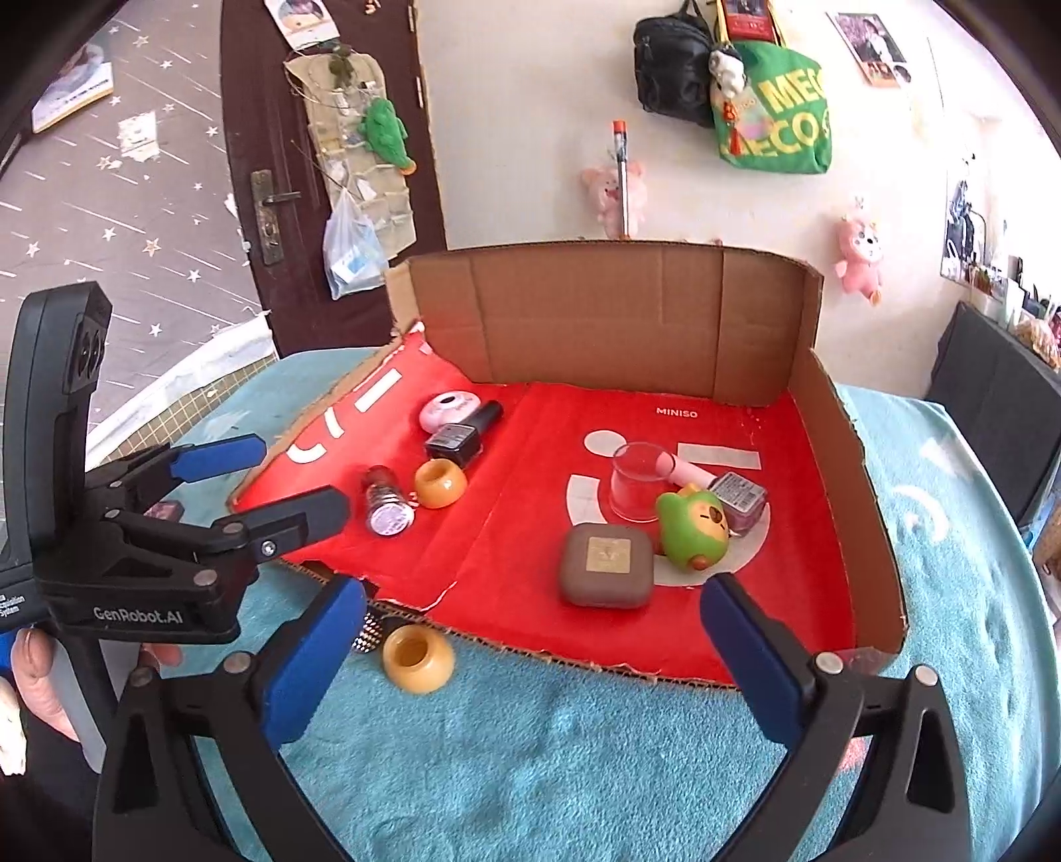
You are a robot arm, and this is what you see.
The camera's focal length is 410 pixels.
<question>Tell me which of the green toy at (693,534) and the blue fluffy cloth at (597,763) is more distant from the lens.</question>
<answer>The green toy</answer>
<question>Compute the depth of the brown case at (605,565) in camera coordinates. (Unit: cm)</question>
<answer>19.9 centimeters</answer>
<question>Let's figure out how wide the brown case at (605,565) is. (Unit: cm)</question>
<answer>4.7 centimeters</answer>
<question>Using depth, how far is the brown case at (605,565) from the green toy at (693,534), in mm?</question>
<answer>48 millimeters</answer>
